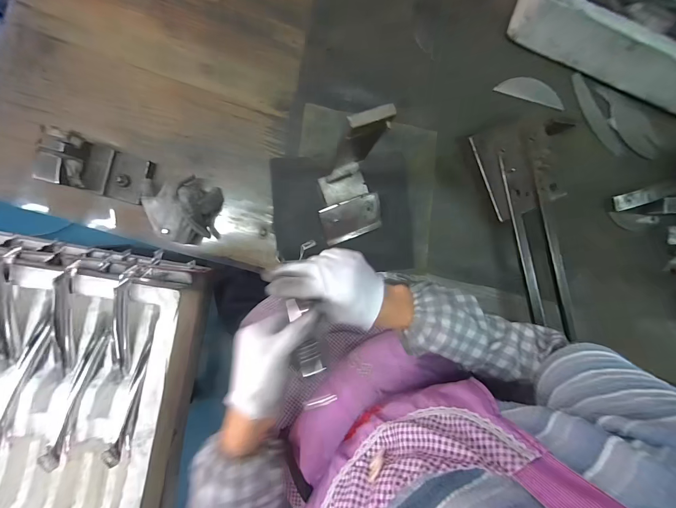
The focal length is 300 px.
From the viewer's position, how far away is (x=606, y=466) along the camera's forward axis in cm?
18.8

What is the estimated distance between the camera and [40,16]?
0.40 m

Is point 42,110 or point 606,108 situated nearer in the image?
point 42,110

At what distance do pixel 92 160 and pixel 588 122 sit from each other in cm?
75.9

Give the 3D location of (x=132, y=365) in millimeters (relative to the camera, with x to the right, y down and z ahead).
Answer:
(-284, 153, 410)

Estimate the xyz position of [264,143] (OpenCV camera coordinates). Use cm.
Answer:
(-11.0, -16.5, 44.4)

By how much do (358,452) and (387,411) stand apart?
0.05 meters

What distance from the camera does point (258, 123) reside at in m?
0.44

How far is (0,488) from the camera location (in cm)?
38.9

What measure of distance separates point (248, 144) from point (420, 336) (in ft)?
1.17

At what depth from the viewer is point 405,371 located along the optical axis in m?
0.43

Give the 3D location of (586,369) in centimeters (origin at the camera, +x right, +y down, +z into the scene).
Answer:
(23.8, 11.0, 28.5)

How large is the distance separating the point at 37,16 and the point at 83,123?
0.505 ft

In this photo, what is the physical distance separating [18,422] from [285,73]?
0.58 meters

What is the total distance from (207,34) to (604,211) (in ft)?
2.27

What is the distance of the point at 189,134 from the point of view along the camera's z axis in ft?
1.42

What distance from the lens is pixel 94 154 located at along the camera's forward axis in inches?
15.31

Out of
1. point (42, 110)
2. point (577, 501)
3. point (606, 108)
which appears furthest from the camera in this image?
point (606, 108)

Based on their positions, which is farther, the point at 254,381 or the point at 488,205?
the point at 488,205

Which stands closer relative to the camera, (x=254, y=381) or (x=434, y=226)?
(x=254, y=381)

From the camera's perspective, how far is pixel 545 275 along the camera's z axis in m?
0.48

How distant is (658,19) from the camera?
41.5cm

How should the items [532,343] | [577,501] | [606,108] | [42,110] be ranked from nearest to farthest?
[577,501]
[532,343]
[42,110]
[606,108]
